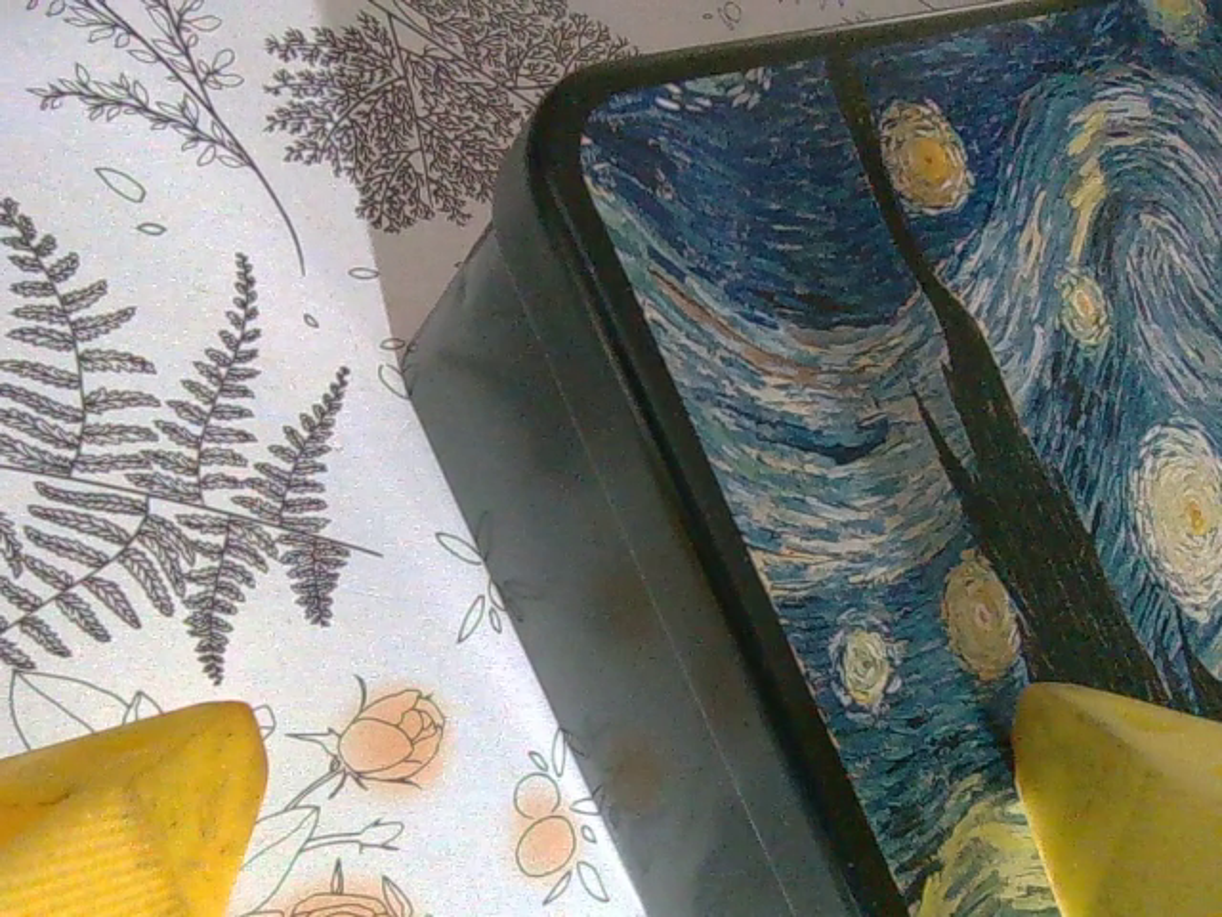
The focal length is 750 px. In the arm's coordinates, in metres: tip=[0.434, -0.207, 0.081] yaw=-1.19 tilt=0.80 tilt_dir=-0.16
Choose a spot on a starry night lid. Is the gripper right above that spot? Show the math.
Starry night lid: pixel (909, 256)
Spot straight below the gripper: (481, 692)
Offset right in the picture ≈ 0.030 m
Offset up in the picture ≈ 0.060 m
Picture right, in the arm's axes = (cos(yaw), sin(yaw)) = (cos(-1.19), sin(-1.19)) = (0.372, -0.928)
Picture up, in the arm's axes = (-sin(yaw), cos(yaw)) = (0.928, 0.372)
Move = offset right × picture right + offset up × picture up = 0.030 × (0.372, -0.928) + 0.060 × (0.928, 0.372) = (0.067, -0.006) m
Target = tip + move = (0.434, -0.207) + (0.067, -0.006) = (0.501, -0.213) m
Distance to move = √(0.067² + (-0.006)²) = 0.067 m
Lined up (within 0.02 m)? 0.067 ≥ 0.02, so no
